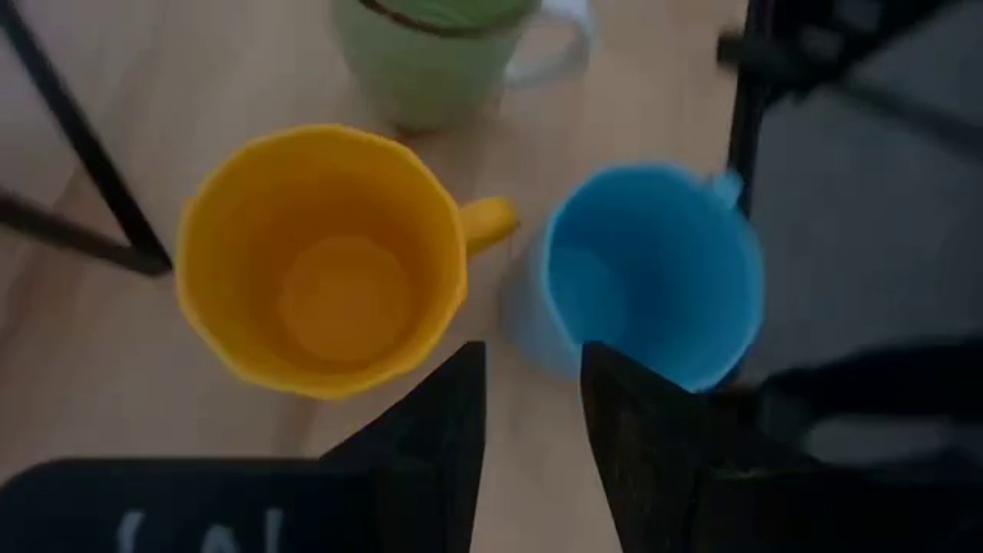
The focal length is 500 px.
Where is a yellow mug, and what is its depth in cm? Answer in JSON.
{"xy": [329, 238], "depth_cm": 24.8}
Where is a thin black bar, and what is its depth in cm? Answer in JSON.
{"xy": [145, 258], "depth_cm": 21.8}
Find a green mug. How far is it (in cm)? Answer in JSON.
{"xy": [427, 48], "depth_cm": 18.3}
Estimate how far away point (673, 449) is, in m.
0.06
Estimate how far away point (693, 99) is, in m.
0.33
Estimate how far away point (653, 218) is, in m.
0.22
